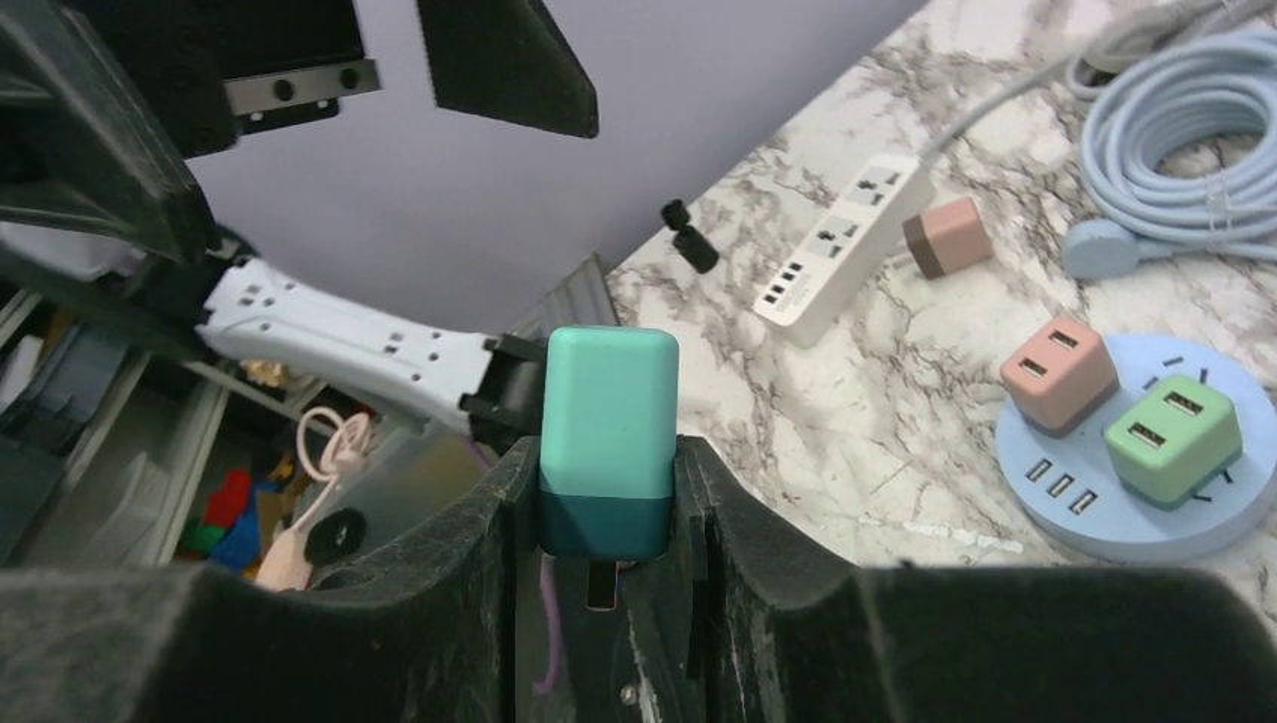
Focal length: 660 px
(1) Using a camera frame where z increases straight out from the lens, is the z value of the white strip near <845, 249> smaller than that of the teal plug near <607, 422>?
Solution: no
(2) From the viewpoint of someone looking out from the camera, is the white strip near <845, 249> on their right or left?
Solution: right
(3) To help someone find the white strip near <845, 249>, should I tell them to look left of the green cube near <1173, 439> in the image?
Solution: yes
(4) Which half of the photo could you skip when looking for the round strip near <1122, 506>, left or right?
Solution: left
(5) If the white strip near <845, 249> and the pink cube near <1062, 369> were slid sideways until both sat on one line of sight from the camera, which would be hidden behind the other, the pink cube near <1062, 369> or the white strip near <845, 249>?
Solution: the white strip
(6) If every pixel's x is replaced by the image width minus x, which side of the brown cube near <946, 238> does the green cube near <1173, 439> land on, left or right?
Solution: left
